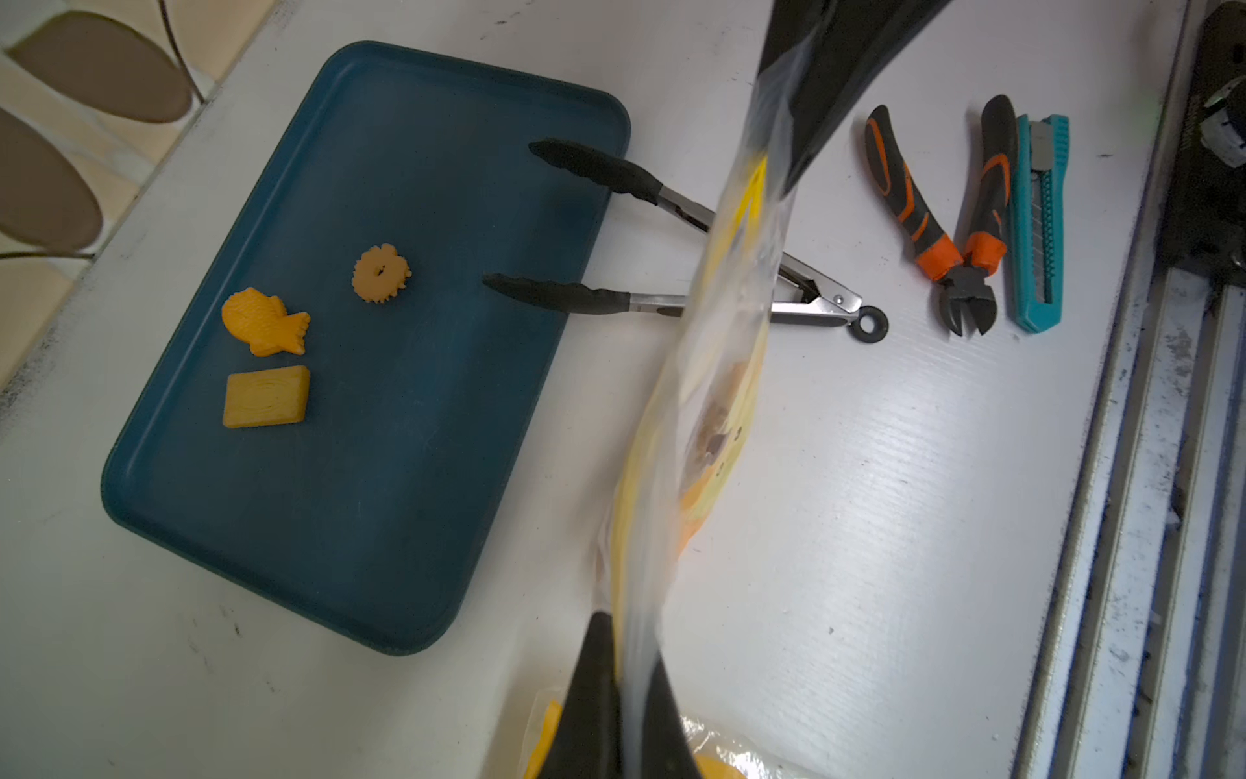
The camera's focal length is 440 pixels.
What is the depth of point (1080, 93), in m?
0.30
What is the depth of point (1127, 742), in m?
0.22
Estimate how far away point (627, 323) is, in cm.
29.4
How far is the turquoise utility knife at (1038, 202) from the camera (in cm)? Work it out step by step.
True size: about 13.8 cm
Opposite edges: (1033, 332), (1042, 121)
Apparent size = sqrt((1042 - 1033)^2 + (332 - 121)^2) = 211 px
Distance from the camera = focal length * true size / apparent size = 440 * 13.8 / 211 = 28.8 cm
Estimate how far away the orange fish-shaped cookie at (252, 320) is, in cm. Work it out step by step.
True size: about 5.6 cm
Opposite edges: (222, 310), (303, 339)
Apparent size = sqrt((303 - 222)^2 + (339 - 310)^2) = 86 px
Distance from the camera = focal length * true size / apparent size = 440 * 5.6 / 86 = 28.7 cm
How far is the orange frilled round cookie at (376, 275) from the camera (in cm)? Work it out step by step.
True size: about 4.0 cm
Opposite edges: (356, 292), (400, 257)
Apparent size = sqrt((400 - 356)^2 + (292 - 257)^2) = 56 px
Distance from the camera = focal length * true size / apparent size = 440 * 4.0 / 56 = 31.4 cm
